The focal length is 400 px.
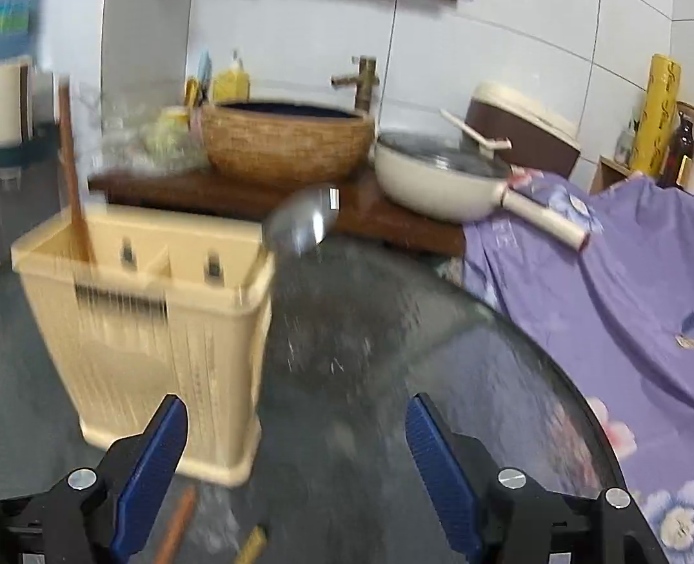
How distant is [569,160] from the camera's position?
2.710 feet

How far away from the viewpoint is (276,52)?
98.2 centimetres

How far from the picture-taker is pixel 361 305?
0.465m

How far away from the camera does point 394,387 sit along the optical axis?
0.356 meters

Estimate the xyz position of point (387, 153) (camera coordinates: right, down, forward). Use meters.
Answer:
(0.081, -0.240, 0.718)

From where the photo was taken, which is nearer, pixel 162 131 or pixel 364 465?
pixel 364 465

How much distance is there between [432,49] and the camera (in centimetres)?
94.3

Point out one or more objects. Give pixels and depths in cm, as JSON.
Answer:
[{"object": "yellow-handled utensil", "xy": [246, 552], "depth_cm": 19.8}]

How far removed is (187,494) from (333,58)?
1.079m

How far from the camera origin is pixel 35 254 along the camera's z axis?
17.5cm

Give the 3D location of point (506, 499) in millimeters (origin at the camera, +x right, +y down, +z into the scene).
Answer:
(34, 43, 67)

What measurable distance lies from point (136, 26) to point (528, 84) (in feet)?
3.438

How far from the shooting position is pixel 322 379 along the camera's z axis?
348 millimetres

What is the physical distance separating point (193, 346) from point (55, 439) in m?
0.180

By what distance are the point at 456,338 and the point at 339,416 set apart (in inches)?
7.34

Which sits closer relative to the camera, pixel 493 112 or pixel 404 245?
pixel 404 245

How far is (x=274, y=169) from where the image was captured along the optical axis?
73.3cm

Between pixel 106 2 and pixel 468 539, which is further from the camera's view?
pixel 106 2
